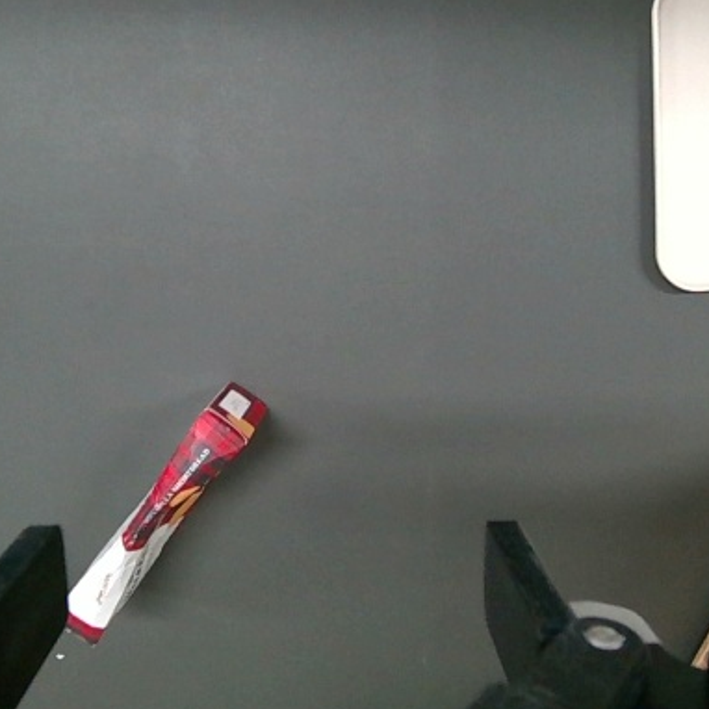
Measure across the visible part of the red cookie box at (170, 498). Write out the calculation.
Real size ≈ 23.2 cm
Edge pixels: (70, 630), (250, 394)
Size in the image = √((250 - 70)² + (630 - 394)²) = 297 px
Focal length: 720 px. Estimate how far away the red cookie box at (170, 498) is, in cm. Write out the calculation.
Distance from the camera = focal length · real size / size in the image = 720 · 23.2 / 297 = 56.2 cm
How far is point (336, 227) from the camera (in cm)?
62.3
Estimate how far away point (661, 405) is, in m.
0.63
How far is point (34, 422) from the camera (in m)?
0.65
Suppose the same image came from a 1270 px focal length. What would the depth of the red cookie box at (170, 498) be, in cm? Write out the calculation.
Distance from the camera = focal length · real size / size in the image = 1270 · 23.2 / 297 = 99.2 cm
